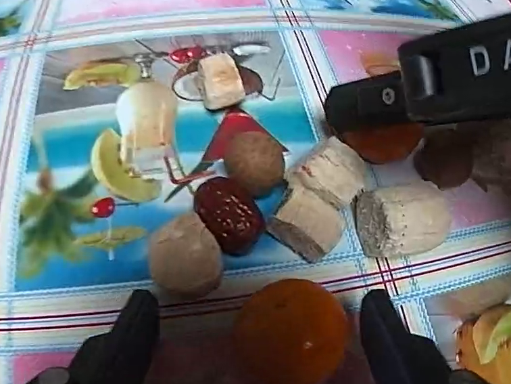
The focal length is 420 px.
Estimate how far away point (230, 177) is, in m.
0.143
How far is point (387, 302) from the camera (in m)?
0.107
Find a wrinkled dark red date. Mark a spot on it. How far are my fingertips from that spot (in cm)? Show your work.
Where the fingertips would meet: pixel (255, 302), depth ~ 13.1 cm
Wrinkled dark red date: pixel (228, 215), depth ~ 13.2 cm
Forward = object depth - fingertip depth = 13.2 - 13.1 = 0.1 cm
Right of the fingertips ~ -0.9 cm
Down from the fingertips ~ -2.8 cm
Distance = sqrt(forward**2 + right**2 + down**2) = sqrt(0.1**2 + (-0.9)**2 + (-2.8)**2) = 2.9 cm
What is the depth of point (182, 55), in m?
0.191
